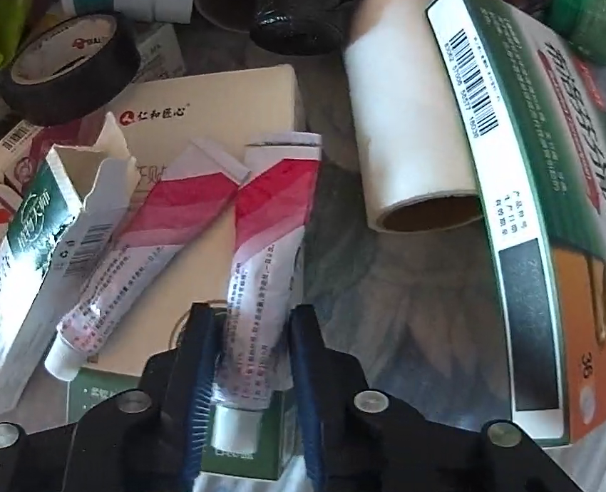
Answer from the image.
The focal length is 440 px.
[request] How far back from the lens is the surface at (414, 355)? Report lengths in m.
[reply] 0.142 meters
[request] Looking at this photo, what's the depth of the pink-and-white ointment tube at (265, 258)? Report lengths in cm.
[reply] 11.8 centimeters
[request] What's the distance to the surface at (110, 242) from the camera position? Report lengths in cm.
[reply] 12.3 centimeters
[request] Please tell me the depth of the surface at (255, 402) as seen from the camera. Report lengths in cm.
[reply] 11.1 centimeters
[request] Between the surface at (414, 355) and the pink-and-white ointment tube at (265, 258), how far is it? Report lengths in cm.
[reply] 6.3 centimeters
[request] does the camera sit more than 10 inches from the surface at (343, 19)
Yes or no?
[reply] No
